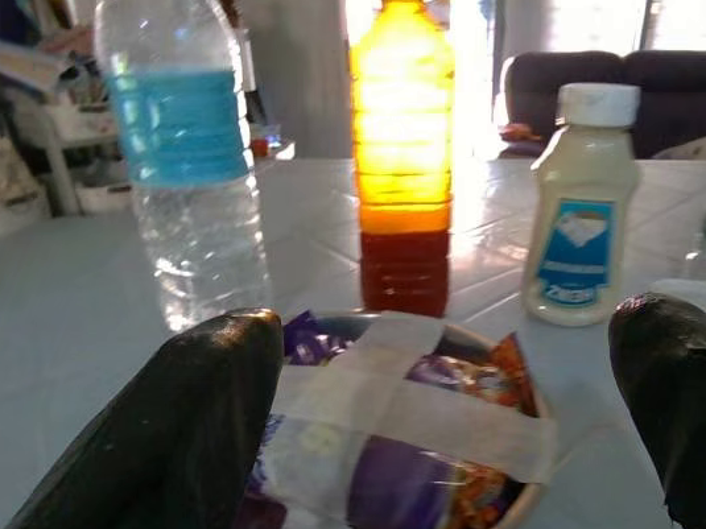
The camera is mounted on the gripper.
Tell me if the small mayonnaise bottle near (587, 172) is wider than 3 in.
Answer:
no
